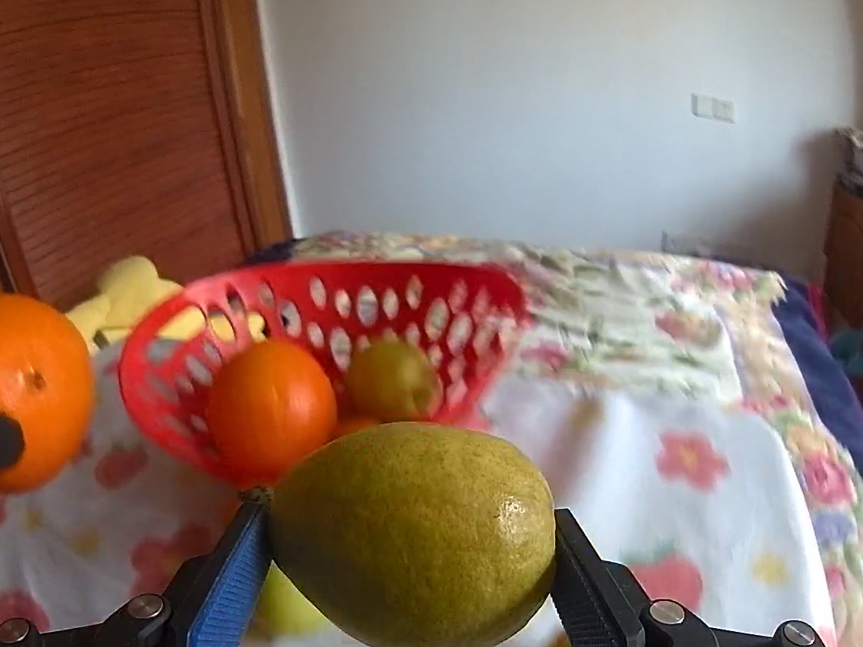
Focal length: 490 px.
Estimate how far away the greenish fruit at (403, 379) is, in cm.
32.1
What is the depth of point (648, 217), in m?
1.74
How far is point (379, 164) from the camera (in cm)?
204.3
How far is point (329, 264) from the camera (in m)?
0.38
